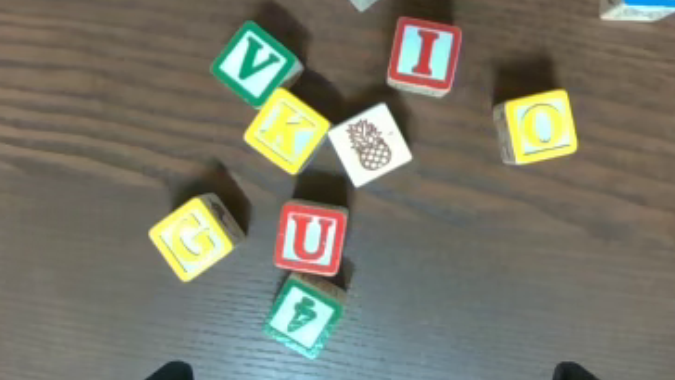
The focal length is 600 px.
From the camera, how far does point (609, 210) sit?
303mm

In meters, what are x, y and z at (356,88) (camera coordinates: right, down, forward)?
(0.010, -0.052, 0.306)

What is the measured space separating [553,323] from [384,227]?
0.331 ft

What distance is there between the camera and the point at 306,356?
317 millimetres

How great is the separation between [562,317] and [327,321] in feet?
0.406

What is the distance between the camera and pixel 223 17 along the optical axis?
0.308 m

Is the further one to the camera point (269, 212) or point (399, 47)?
point (269, 212)

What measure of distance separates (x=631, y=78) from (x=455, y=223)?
4.55 inches

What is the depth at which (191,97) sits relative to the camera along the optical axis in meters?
0.312

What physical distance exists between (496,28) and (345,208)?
118 mm

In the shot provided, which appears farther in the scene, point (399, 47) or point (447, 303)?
point (447, 303)

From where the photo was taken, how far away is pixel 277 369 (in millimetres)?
318

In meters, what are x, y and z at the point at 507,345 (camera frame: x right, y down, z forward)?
(0.088, 0.081, 0.310)

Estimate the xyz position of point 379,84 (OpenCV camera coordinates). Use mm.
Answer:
(21, -54, 306)

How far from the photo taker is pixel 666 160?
0.982 ft

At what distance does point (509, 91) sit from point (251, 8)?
0.137m

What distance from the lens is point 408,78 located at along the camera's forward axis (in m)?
0.276

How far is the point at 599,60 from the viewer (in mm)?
298

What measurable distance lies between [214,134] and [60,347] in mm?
140

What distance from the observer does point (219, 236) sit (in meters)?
0.285

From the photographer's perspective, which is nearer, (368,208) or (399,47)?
(399,47)
